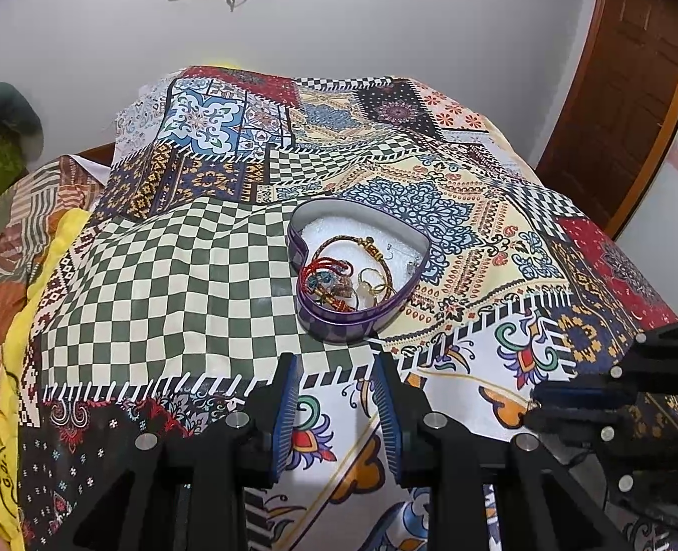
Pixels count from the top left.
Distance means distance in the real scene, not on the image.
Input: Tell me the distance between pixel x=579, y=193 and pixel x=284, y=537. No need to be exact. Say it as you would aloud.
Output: eighty-six inches
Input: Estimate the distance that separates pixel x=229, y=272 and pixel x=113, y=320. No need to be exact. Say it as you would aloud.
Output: four inches
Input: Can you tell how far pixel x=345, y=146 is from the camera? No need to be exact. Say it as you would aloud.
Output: eighteen inches
